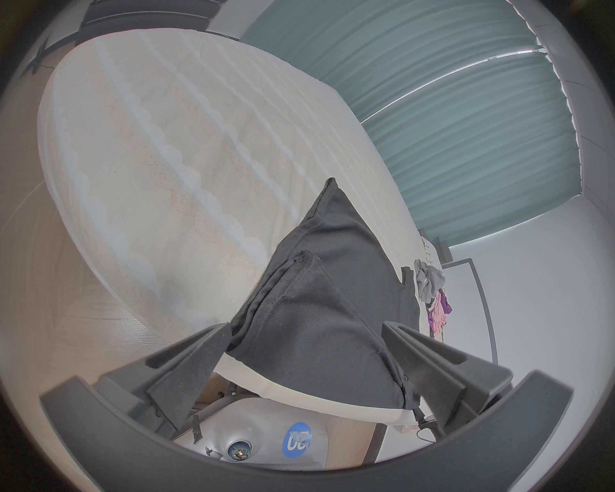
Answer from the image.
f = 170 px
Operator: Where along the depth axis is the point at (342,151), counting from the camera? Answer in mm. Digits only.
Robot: 426
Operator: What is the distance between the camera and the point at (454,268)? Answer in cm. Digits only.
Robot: 141.4
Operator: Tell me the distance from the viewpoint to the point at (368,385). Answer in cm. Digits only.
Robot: 20.5
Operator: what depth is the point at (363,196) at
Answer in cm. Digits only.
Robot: 42.5
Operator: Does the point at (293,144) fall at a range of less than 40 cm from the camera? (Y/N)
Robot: Y
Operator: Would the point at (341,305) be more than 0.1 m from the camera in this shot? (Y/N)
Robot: Y
